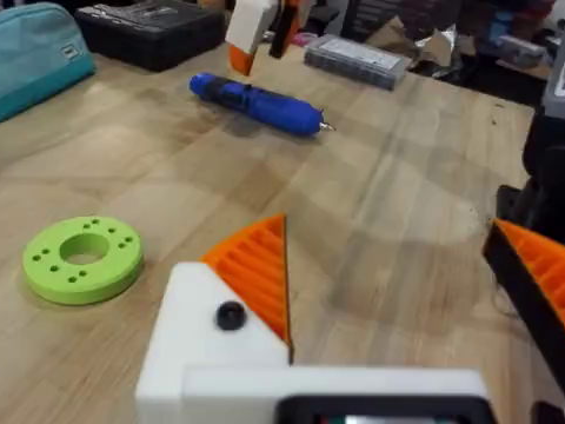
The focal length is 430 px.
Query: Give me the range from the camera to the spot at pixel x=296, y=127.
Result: Approximately 58.7 centimetres.
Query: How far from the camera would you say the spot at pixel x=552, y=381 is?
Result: Approximately 34.2 centimetres.
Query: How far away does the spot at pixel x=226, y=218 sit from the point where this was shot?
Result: Approximately 44.1 centimetres.
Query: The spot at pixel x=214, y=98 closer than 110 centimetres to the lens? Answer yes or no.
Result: Yes.
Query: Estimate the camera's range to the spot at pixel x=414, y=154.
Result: Approximately 62.2 centimetres.
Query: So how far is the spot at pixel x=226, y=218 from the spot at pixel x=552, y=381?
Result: Approximately 32.0 centimetres.
